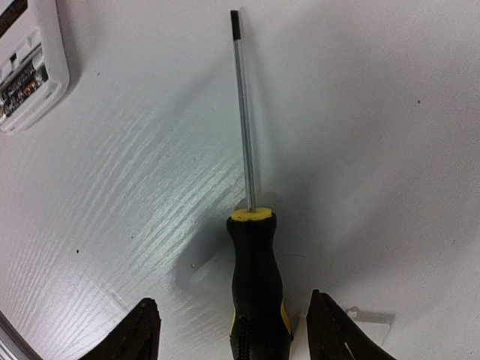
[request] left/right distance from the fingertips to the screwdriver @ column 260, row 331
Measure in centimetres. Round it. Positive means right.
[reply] +1
